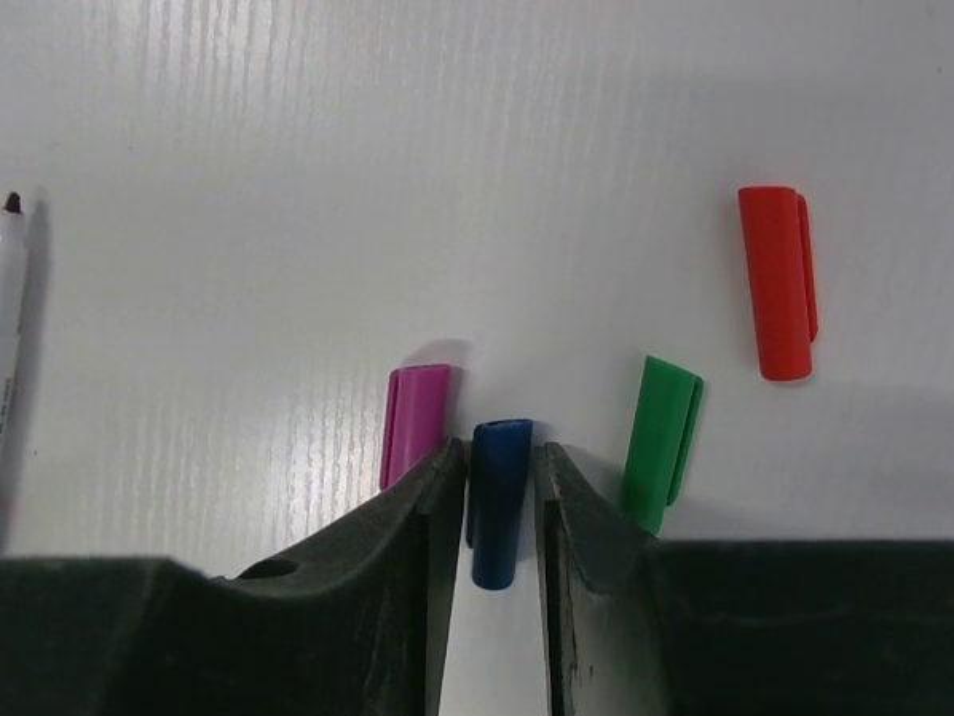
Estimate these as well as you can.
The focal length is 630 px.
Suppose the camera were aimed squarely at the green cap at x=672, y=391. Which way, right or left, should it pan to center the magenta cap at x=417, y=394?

left

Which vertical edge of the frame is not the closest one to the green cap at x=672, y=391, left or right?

left

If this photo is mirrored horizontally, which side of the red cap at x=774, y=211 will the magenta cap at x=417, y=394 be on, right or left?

right

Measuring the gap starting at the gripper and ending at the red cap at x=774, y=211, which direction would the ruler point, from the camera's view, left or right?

right

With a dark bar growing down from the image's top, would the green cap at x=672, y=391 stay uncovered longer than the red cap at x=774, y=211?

yes

